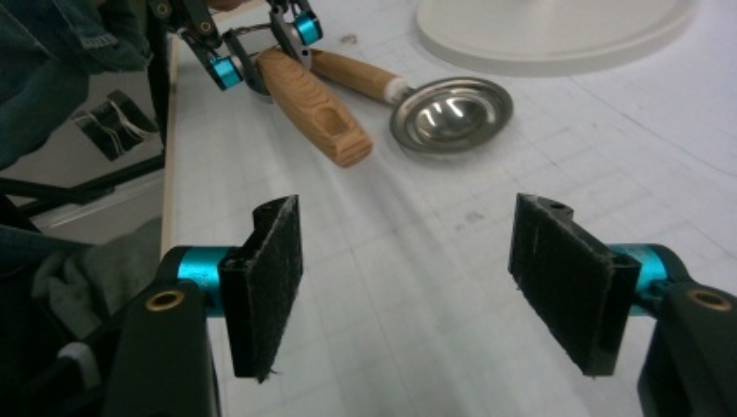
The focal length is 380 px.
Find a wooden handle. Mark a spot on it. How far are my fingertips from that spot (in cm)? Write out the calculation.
Where the fingertips would meet: pixel (398, 236), depth ≈ 11.2 cm
Wooden handle: pixel (313, 108), depth ≈ 17.3 cm
Ahead = object depth - fingertip depth = 17.3 - 11.2 = 6.1 cm
Right of the fingertips ≈ -3.4 cm
Down from the fingertips ≈ -5.4 cm
Straight-line distance = √(ahead² + right² + down²) = √(6.1² + (-3.4)² + (-5.4)²) = 8.8 cm
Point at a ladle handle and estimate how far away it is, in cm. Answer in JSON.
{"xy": [351, 73], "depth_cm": 27.5}
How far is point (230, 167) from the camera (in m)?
0.260
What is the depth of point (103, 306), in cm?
30.1
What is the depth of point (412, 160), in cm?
22.6
